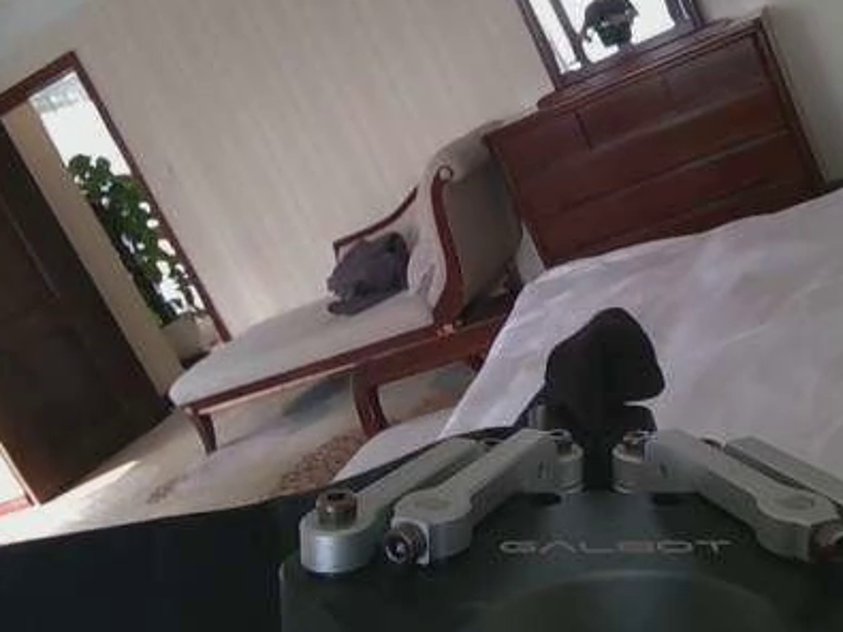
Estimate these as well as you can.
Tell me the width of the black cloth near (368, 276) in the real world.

0.27 metres.

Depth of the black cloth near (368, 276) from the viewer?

3.64 metres.

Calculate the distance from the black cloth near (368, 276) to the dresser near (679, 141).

1.47 metres.

